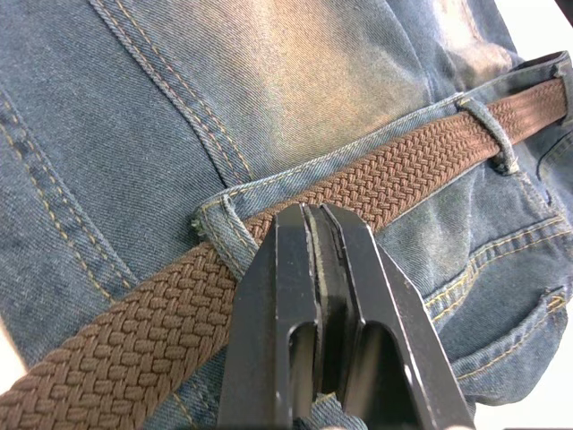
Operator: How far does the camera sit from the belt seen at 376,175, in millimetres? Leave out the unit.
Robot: 129
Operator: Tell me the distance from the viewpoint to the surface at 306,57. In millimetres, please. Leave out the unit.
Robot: 157
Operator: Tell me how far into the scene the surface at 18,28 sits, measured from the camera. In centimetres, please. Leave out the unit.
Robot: 10.7
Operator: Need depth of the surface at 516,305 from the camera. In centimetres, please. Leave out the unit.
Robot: 15.4
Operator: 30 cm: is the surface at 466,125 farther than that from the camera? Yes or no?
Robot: No.
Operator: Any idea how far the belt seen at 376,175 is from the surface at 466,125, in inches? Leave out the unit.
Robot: 2.8
